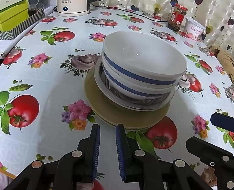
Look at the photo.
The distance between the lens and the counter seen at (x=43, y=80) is 0.230 m.
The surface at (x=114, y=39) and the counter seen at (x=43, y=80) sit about 0.162 m from each other.
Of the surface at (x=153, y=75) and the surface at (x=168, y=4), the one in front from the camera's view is the surface at (x=153, y=75).
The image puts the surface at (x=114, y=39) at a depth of 0.165 m.
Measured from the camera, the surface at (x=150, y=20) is 0.561 m away.
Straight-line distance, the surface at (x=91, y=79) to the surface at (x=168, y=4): 0.627 m.
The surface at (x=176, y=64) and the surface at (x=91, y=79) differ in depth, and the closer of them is the surface at (x=176, y=64).
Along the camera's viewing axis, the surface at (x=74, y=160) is 0.069 m out.
